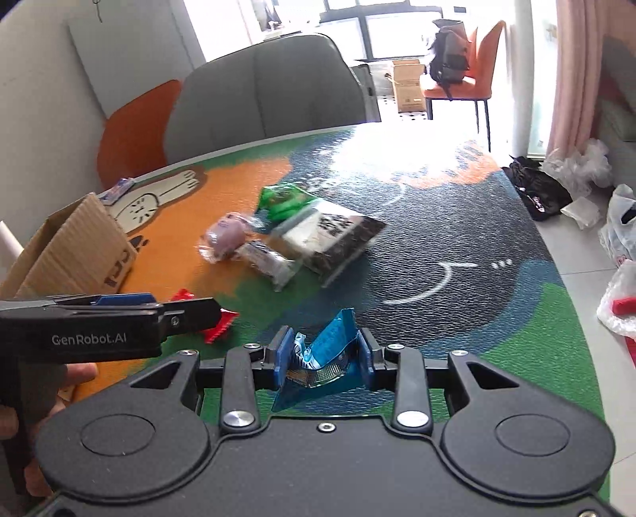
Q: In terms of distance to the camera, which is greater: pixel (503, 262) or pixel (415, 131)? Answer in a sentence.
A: Pixel (415, 131) lies farther out.
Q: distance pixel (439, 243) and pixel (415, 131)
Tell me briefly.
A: approx 21.9 cm
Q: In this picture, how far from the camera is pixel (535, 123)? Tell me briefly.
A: Somewhere near 125.8 cm.
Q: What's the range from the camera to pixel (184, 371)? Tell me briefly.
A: Maybe 7.4 cm.
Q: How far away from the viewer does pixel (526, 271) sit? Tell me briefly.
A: Roughly 18.3 cm.
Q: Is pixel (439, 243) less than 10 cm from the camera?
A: no
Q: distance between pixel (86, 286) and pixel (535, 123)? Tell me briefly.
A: About 195.7 cm apart.
